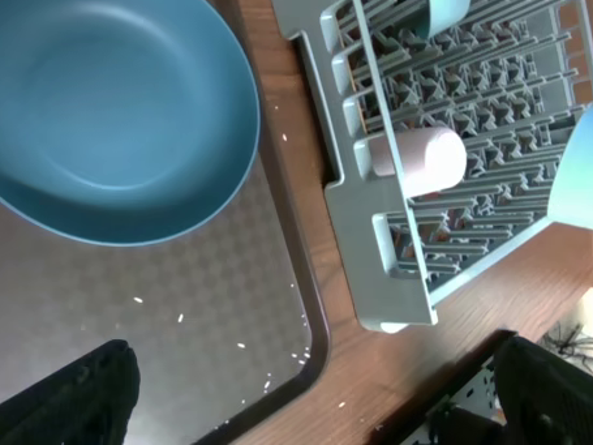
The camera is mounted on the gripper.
[INFO] camera-to-brown tray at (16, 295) distance (centimeters): 28.3
[INFO] the brown tray horizontal side vs hand: left
